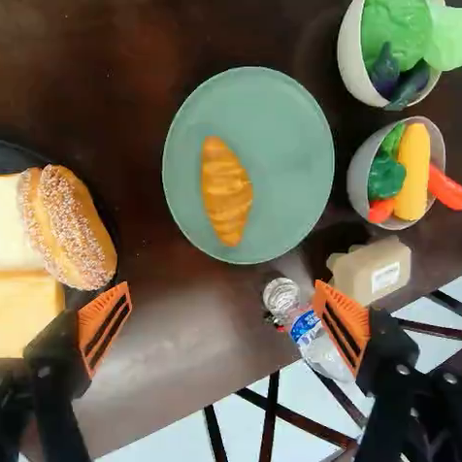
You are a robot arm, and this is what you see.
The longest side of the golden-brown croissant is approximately 12.7 cm.
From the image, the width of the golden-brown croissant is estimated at 6.3 cm.
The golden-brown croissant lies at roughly 27.9 cm from the camera.
